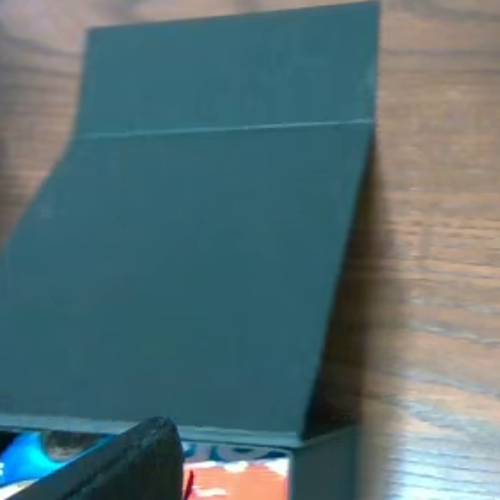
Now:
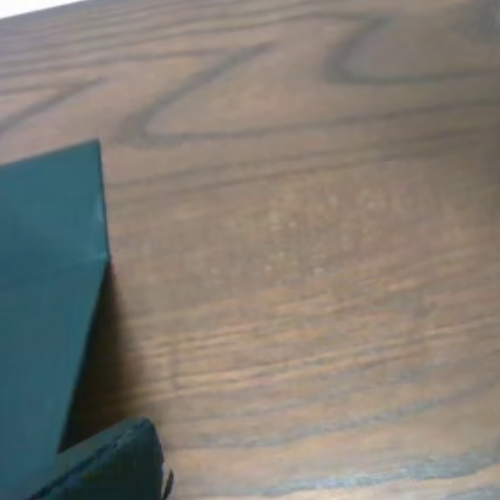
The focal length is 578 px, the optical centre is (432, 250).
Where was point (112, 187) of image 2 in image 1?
[388, 53]
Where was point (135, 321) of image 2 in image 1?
[393, 194]
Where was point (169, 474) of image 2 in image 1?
[404, 352]
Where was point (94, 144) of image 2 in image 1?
[374, 6]
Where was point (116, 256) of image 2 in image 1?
[382, 124]
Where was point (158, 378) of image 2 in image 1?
[407, 256]
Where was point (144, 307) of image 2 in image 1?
[404, 182]
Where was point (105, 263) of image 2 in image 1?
[370, 129]
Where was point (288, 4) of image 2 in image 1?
out of view
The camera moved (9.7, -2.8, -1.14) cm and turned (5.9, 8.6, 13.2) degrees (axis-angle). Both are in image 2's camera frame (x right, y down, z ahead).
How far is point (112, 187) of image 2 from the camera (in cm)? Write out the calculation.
In image 1: (388, 53)
Lens distortion: small
Corrected for the turn = (388, 53) rotated by (-5.9, -8.6, -13.2) degrees = (265, 137)
Disparity in x = 265 - 112 = 153 px
Pixels from centre = 265 - 432 = -167 px
Depth = (focal length · move right - pixels from centre · move ahead) / disparity = (578 · 9.7 - (-167) · (-1.14)) / 153 = (5606.6 - 190.38) / 153 = 5416.22 / 153 = 35.4 cm
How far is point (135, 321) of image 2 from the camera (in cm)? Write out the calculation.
In image 1: (393, 194)
Lens distortion: small
Corrected for the turn = (393, 194) rotated by (-5.9, -8.6, -13.2) degrees = (300, 273)
Disparity in x = 300 - 135 = 165 px
Pixels from centre = 300 - 432 = -132 px
Depth = (focal length · move right - pixels from centre · move ahead) / disparity = (578 · 9.7 - (-132) · (-1.14)) / 165 = (5606.6 - 150.48) / 165 = 5456.12 / 165 = 33.1 cm
